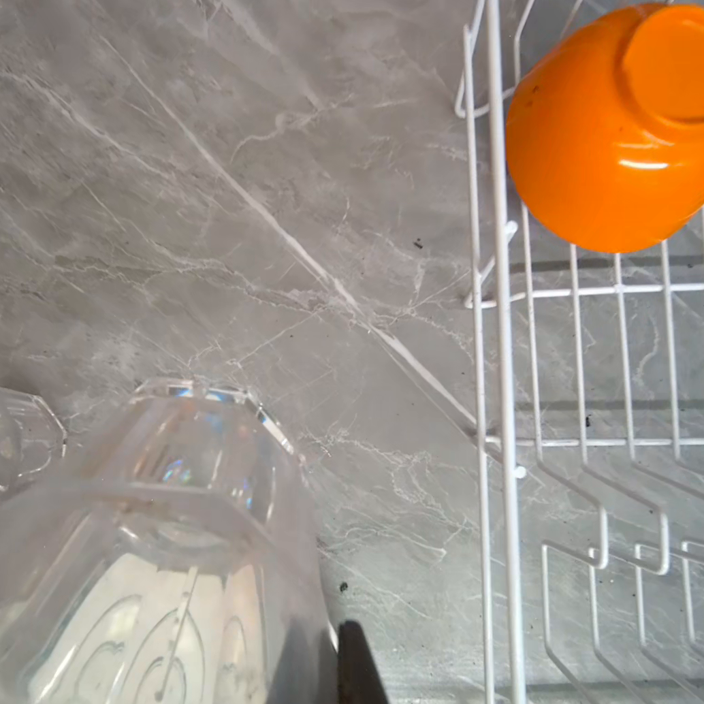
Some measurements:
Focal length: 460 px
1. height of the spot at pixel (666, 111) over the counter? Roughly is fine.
8 cm
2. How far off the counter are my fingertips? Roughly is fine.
18 cm
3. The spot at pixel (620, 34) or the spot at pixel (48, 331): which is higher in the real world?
The spot at pixel (620, 34)
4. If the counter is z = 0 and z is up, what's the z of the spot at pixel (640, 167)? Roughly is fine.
7 cm
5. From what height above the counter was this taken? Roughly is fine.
27 cm
